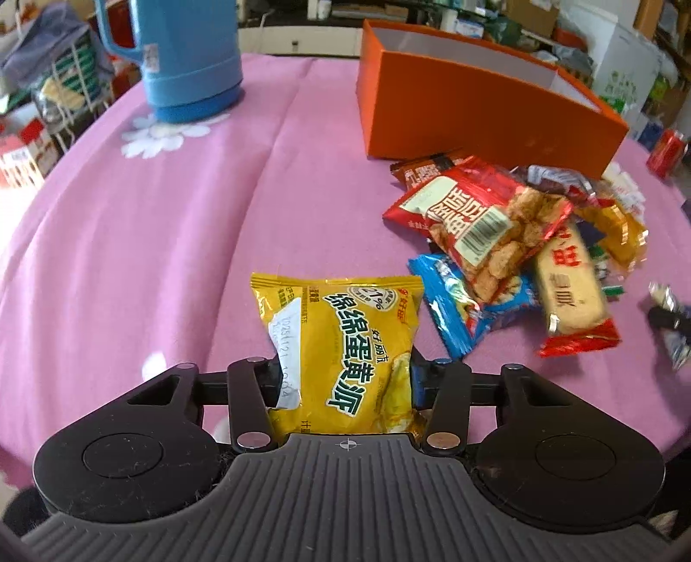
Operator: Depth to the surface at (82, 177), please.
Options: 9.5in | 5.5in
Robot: 9.5in
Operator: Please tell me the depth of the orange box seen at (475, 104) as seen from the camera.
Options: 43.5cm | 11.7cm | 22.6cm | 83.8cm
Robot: 22.6cm
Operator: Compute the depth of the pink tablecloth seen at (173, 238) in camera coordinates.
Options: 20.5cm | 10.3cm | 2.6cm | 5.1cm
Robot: 20.5cm
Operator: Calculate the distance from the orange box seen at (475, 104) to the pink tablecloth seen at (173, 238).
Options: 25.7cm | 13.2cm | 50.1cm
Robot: 25.7cm
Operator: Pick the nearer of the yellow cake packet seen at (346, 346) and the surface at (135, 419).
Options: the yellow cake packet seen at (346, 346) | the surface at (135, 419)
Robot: the surface at (135, 419)
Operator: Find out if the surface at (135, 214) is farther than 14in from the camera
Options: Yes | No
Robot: No
